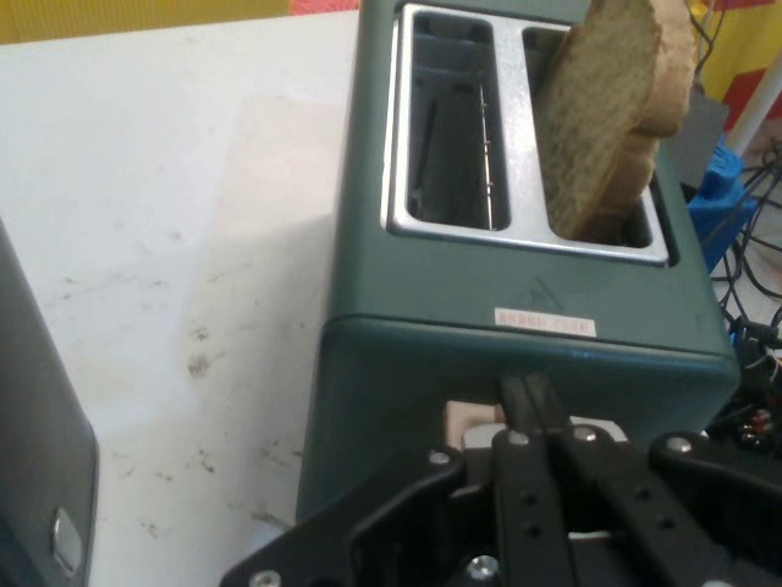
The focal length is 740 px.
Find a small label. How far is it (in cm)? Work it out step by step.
Location: (546, 322)
Opposite edges: (495, 316), (595, 328)
Apparent size = sqrt((595 - 495)^2 + (328 - 316)^2) = 101 px
Physical size: about 3.1 cm
Distance from the camera = focal length * physical size / apparent size = 740 * 3.1 / 101 = 22.7 cm
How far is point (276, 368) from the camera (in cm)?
38.7
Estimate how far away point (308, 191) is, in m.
0.481
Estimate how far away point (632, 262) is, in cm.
24.6
